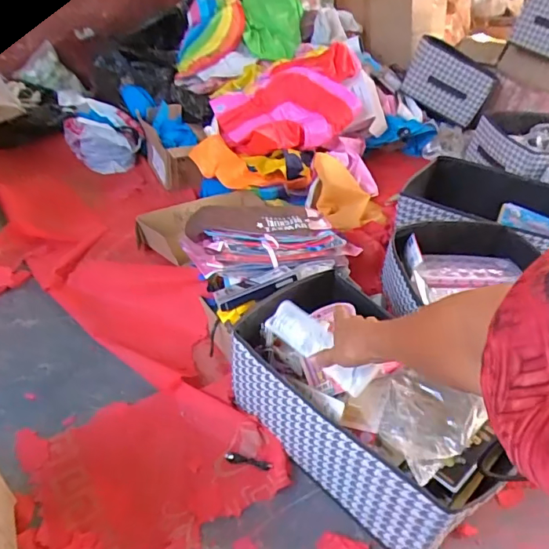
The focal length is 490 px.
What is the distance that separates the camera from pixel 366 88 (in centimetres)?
166.9

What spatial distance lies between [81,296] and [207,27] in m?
1.136

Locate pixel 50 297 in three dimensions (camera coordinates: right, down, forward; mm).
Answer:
(-516, 53, 1122)

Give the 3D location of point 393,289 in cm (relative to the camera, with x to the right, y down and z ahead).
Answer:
(24.4, 3.0, 99.9)

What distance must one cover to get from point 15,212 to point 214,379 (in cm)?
75.6

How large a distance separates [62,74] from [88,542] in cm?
181.2

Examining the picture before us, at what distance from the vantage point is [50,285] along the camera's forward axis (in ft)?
3.751

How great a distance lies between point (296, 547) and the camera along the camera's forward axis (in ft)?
2.329

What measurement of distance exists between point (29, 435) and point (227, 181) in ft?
2.707

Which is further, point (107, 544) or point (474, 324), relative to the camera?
point (107, 544)

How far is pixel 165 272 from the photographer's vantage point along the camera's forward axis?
1.039 meters

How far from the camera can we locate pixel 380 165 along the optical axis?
68.31 inches

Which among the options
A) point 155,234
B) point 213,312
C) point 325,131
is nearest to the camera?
point 213,312

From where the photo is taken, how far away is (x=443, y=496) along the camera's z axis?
2.073ft

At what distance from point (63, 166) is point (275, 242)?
3.092ft

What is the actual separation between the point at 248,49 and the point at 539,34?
1.013 m

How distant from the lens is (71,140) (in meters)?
1.549

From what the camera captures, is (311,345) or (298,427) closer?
(311,345)

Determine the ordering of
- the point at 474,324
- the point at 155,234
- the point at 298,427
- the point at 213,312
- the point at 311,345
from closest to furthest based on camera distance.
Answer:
the point at 474,324, the point at 311,345, the point at 298,427, the point at 213,312, the point at 155,234

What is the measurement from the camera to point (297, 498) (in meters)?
0.767

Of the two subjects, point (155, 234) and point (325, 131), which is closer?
point (155, 234)

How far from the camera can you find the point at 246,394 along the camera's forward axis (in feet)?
2.697

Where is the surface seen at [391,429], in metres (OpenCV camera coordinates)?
(0.163, 0.215, 0.676)
